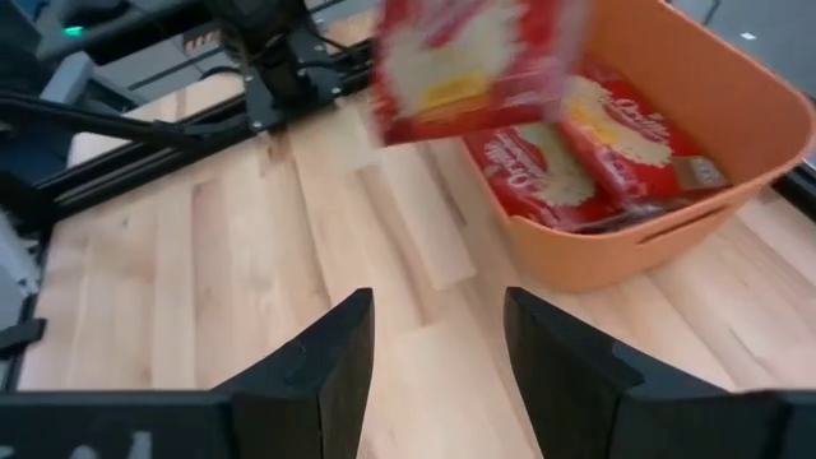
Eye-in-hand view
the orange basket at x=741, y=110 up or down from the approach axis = up
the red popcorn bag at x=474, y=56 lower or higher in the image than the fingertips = higher
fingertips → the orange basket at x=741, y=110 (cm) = 29.7
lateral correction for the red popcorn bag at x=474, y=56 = right
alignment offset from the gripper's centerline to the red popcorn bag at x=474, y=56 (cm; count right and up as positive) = [2.7, 6.6]
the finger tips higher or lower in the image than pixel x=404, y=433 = higher
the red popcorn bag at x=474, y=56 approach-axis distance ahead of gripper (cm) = 14.7
